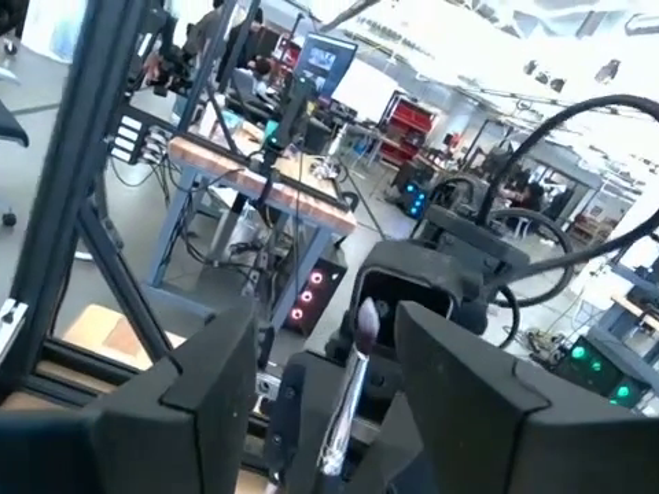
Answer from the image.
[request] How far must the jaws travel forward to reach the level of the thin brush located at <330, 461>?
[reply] 0.8 inches
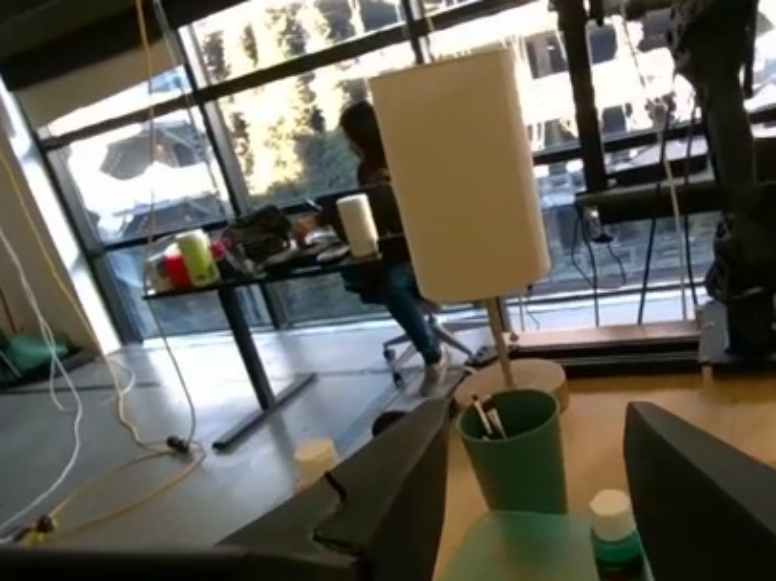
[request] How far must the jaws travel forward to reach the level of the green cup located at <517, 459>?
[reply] 12.3 inches
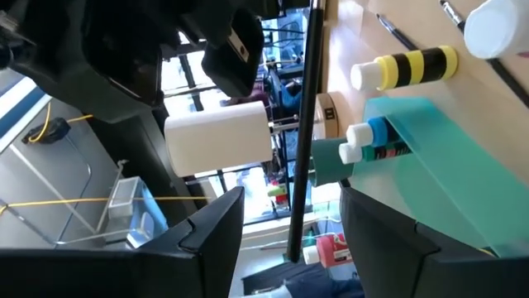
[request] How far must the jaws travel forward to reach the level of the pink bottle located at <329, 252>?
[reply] 10.0 inches
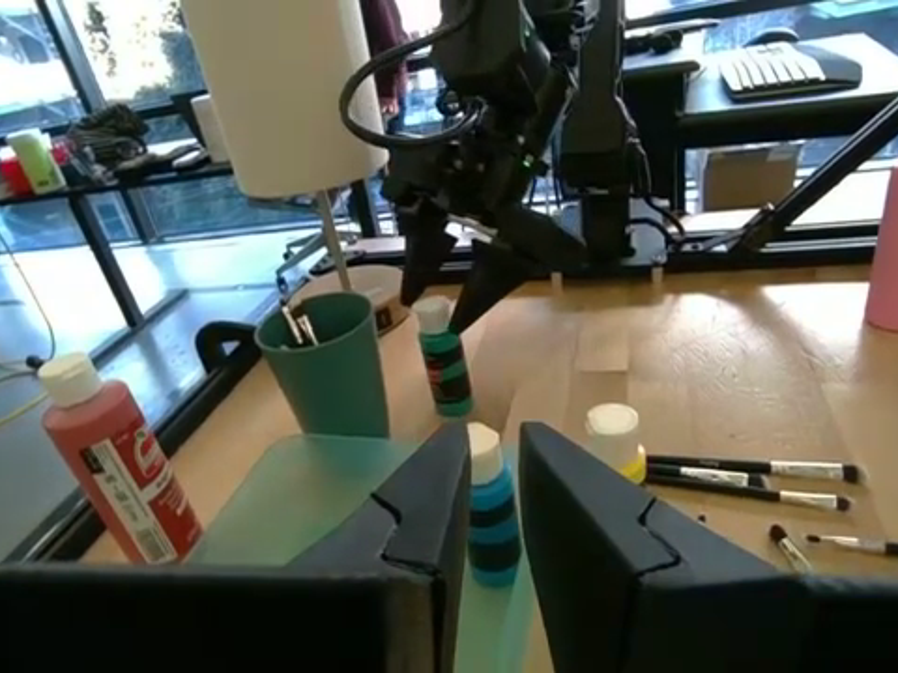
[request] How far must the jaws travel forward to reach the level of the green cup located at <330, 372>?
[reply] 11.0 inches
